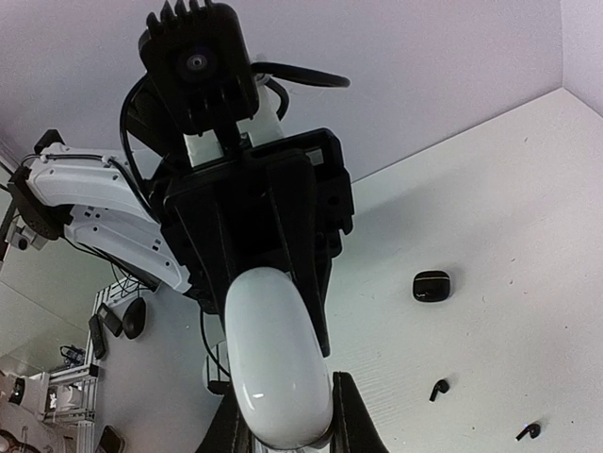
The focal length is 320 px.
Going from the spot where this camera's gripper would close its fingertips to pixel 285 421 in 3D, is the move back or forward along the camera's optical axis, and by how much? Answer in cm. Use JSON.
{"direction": "back", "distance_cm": 3.4}

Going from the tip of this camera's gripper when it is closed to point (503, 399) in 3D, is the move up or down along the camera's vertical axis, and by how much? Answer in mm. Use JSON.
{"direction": "down", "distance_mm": 156}

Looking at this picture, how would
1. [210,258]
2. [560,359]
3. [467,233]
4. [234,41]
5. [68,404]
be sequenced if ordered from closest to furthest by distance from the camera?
1. [234,41]
2. [210,258]
3. [560,359]
4. [467,233]
5. [68,404]

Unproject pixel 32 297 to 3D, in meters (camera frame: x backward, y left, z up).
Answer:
(-1.280, 1.368, -0.367)

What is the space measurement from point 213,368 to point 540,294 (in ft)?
1.723

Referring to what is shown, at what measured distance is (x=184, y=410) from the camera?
1.608 ft

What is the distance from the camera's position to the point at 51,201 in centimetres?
30.7

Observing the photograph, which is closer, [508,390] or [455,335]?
[508,390]

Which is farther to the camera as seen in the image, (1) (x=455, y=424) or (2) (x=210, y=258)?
(1) (x=455, y=424)

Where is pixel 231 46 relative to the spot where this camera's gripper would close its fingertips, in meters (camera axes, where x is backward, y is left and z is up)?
(-0.011, 0.023, 0.118)

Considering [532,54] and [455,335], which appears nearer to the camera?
[455,335]

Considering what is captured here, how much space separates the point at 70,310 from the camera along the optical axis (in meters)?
1.390

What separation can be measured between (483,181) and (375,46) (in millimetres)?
287

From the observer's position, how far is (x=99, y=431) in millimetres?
536

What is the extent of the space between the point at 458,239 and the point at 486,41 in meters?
0.356

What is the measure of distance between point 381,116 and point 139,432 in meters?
0.750

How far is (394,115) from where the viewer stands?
53.5 centimetres

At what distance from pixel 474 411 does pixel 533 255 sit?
0.233 m

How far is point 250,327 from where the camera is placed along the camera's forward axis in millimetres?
73

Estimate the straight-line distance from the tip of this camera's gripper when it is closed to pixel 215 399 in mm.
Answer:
469

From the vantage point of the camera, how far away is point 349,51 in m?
0.444

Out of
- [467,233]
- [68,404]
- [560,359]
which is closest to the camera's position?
[560,359]

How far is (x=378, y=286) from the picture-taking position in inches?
18.82

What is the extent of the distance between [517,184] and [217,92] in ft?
1.717

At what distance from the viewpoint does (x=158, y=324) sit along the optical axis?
0.649 metres

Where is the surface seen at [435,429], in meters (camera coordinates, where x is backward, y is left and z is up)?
(-0.318, -0.173, -0.248)

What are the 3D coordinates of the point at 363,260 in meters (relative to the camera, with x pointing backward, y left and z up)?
(-0.518, -0.111, -0.053)
